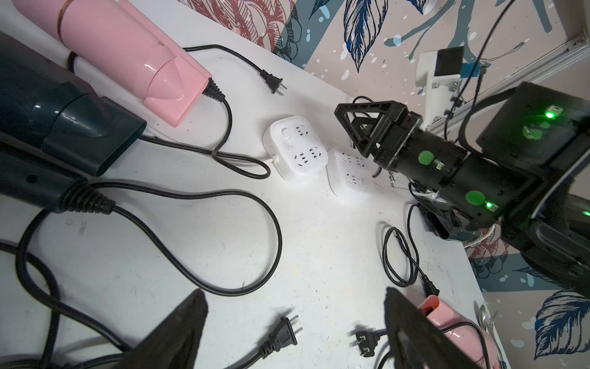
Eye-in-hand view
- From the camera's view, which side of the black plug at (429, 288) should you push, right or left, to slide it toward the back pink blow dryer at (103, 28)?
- Right
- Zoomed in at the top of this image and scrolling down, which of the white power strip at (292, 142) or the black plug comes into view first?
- The white power strip
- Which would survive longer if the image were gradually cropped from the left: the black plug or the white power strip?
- The black plug
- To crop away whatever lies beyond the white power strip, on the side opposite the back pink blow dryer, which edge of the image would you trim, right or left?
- Right
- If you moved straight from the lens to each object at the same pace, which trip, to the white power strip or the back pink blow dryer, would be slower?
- The white power strip
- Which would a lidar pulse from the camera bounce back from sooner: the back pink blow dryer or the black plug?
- The back pink blow dryer
